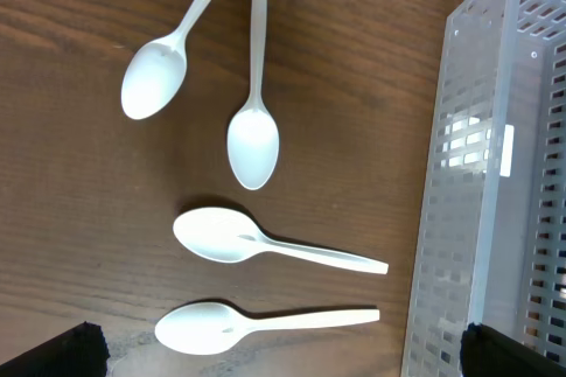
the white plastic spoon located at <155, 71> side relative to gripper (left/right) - Left
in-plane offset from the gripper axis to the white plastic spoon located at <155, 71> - Left by 85 millimeters and up by 44 millimeters
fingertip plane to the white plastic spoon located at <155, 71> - 206 millimeters
